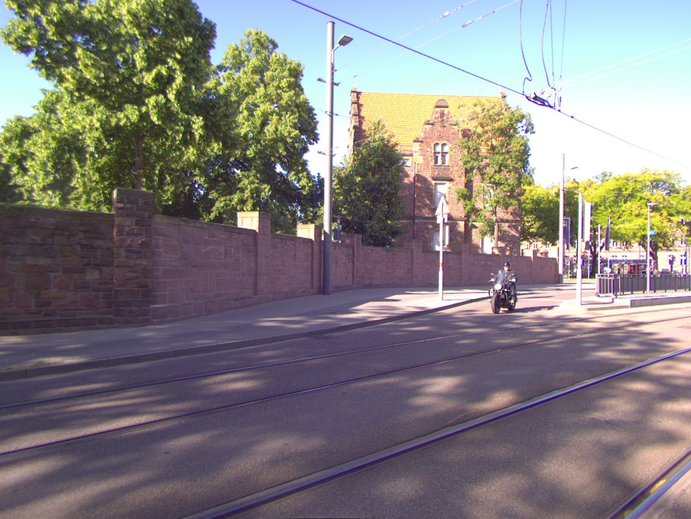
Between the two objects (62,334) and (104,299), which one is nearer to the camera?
(62,334)

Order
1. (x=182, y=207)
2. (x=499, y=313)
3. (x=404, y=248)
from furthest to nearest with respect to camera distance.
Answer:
(x=182, y=207)
(x=404, y=248)
(x=499, y=313)

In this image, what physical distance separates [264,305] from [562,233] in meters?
40.1

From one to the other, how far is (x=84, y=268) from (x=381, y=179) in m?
19.4

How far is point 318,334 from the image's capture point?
8990 millimetres

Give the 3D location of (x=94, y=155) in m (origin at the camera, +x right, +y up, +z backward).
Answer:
(-10.72, 4.29, -17.87)

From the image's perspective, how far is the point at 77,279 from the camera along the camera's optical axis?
8240 mm

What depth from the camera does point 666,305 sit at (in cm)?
1679

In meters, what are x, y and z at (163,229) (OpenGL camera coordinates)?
(-4.04, 0.65, -9.32)

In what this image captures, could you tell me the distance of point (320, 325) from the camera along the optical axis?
31.2ft

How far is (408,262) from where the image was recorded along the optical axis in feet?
80.1

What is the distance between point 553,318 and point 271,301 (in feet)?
26.8

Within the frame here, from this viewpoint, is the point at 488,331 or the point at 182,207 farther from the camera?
the point at 182,207

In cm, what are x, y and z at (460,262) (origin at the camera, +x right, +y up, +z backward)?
(742, -18, -2776)

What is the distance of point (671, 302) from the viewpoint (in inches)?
719

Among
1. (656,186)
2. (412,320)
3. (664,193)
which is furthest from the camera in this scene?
(664,193)

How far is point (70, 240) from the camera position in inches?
323

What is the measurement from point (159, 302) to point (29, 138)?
36.3ft

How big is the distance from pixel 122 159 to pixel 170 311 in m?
10.8

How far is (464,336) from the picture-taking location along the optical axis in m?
9.07

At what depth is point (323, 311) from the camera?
1153 cm

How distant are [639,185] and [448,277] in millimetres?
39824

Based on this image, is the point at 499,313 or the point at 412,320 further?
the point at 499,313
